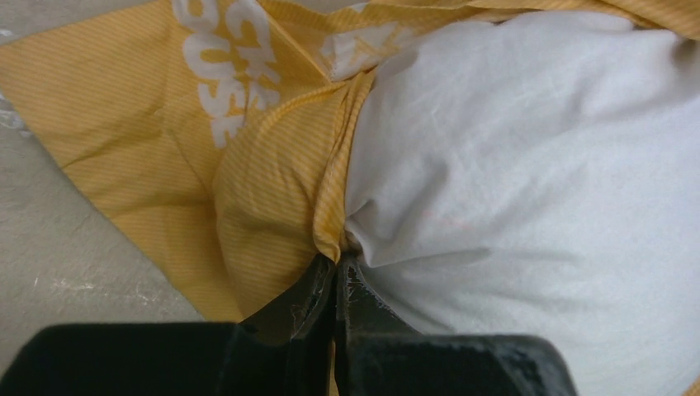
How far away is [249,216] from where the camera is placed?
142 millimetres

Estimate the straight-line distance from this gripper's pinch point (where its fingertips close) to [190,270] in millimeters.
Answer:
89

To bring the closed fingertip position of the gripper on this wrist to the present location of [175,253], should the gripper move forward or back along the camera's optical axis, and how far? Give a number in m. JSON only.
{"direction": "forward", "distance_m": 0.035}

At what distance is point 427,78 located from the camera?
0.390 feet

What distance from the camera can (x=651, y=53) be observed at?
0.114m

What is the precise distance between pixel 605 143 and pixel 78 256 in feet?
0.730

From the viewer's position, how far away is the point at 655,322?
11.4 centimetres

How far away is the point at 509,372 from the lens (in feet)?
0.105

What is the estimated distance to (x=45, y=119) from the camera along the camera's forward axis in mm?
148

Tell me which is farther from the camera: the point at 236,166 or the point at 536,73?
the point at 236,166

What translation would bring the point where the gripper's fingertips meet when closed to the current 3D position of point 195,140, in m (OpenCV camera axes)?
(-0.072, -0.055, 0.028)

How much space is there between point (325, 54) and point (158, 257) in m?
0.131

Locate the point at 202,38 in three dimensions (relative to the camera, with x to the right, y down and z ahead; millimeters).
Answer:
(-73, -78, 168)

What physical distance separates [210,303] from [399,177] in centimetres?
14.0

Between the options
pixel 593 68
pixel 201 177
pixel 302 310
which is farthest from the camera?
pixel 201 177

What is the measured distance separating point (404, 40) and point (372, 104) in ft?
0.127

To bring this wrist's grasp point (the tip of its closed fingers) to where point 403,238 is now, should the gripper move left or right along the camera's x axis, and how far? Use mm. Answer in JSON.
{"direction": "right", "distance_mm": 23}

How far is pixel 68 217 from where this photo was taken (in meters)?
0.164

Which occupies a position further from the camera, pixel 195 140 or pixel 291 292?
pixel 195 140

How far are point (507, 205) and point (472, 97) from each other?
3.6 centimetres

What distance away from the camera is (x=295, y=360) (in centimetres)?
4.9

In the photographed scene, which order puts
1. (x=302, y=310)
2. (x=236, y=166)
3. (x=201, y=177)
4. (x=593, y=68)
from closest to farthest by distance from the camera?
(x=302, y=310) → (x=593, y=68) → (x=236, y=166) → (x=201, y=177)

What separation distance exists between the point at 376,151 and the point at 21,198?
0.157m

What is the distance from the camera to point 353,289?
0.345ft

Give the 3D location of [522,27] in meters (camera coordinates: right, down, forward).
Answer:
(0.055, -0.058, 0.117)

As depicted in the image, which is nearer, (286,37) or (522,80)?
(522,80)

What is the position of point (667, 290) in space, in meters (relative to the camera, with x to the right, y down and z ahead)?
(0.101, 0.029, 0.113)
